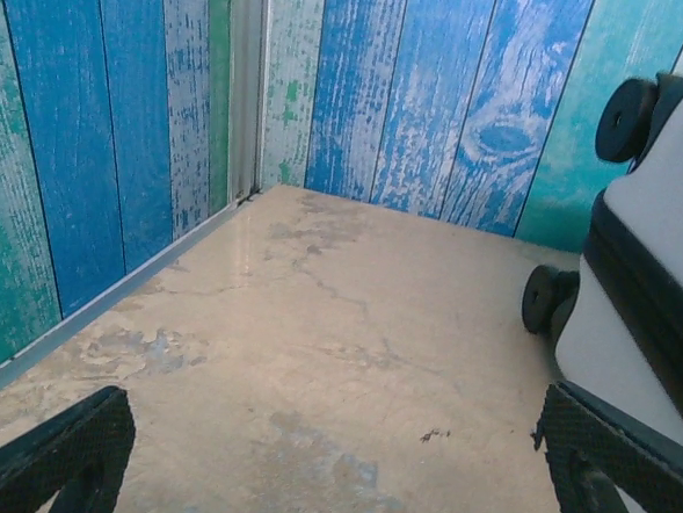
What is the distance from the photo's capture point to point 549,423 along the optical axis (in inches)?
3.65

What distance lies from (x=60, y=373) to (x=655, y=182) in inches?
14.56

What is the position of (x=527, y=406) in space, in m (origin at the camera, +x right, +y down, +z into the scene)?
(0.129, 0.105, 0.317)

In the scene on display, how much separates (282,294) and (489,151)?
318 mm

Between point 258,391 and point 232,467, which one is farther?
point 258,391

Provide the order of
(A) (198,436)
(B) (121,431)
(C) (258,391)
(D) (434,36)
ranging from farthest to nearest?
1. (D) (434,36)
2. (C) (258,391)
3. (A) (198,436)
4. (B) (121,431)

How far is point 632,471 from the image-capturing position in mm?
68

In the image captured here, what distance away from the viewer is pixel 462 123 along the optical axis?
54.2cm

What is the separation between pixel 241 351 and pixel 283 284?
93 millimetres

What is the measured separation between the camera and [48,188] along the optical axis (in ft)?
1.12

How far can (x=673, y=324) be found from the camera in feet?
0.68

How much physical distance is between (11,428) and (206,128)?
1.242 feet

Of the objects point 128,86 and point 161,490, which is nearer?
point 161,490

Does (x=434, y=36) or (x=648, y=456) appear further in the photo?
(x=434, y=36)

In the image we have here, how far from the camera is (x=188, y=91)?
479 mm

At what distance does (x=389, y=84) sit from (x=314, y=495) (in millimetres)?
459

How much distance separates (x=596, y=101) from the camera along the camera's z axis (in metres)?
0.49

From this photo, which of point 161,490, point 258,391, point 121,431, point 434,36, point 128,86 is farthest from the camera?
point 434,36

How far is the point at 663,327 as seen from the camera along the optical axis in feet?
0.70

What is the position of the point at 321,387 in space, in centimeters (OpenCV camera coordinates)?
(-1.3, 8.9, 30.9)

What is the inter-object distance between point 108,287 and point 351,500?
322 mm

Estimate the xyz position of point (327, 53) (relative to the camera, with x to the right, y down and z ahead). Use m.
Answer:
(-0.017, -0.248, 0.550)

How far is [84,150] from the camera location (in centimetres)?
36.6
